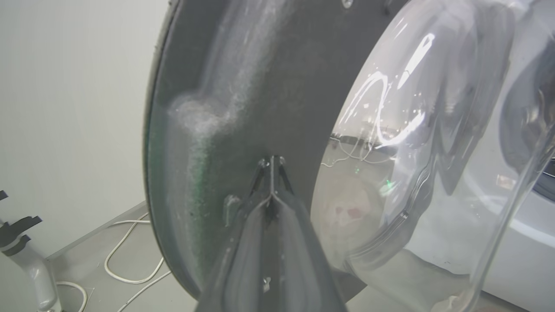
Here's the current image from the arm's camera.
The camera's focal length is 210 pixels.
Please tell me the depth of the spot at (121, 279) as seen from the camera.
24 inches.
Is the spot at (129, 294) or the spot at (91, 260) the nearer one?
The spot at (129, 294).
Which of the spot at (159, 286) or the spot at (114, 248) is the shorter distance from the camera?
The spot at (159, 286).
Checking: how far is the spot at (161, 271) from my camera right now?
25 inches.
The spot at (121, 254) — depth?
27 inches.
